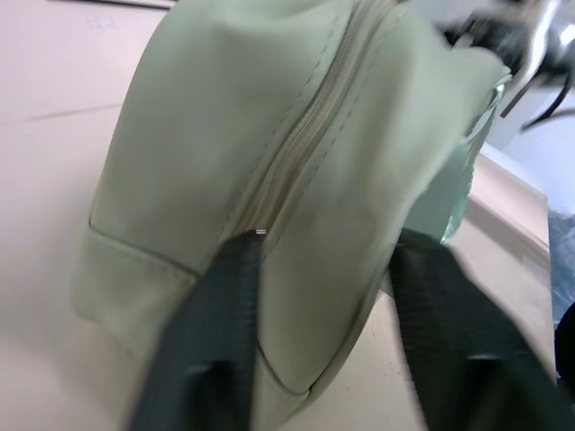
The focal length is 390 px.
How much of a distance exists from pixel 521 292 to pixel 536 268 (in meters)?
0.072

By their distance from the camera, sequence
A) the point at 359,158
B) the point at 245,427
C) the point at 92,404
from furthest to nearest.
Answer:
the point at 92,404 → the point at 359,158 → the point at 245,427

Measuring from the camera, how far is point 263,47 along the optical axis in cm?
10.5

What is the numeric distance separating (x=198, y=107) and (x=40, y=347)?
11.3 cm

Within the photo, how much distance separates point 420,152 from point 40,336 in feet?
0.501

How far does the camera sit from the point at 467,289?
7.1 cm

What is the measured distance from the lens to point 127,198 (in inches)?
4.61

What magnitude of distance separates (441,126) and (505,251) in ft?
1.150

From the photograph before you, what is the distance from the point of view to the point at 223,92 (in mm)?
107

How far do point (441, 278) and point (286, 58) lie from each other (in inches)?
2.72

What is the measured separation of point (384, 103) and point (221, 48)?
47mm

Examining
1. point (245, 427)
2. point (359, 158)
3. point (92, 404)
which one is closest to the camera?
point (245, 427)

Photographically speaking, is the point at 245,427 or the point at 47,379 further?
the point at 47,379

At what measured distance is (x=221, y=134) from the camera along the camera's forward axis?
109 millimetres

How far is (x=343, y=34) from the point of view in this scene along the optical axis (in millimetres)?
106

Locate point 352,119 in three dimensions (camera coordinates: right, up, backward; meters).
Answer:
(0.017, 0.025, -0.099)

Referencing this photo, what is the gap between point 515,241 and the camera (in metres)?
0.424

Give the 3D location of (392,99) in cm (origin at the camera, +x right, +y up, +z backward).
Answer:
(2.7, 3.0, -9.9)

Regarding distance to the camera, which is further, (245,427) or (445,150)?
(445,150)

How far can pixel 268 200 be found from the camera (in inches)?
4.28

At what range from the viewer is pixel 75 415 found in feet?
0.442

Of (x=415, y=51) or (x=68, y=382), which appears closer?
(x=415, y=51)

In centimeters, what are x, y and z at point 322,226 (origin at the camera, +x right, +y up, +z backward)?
(0.9, -0.3, -10.0)
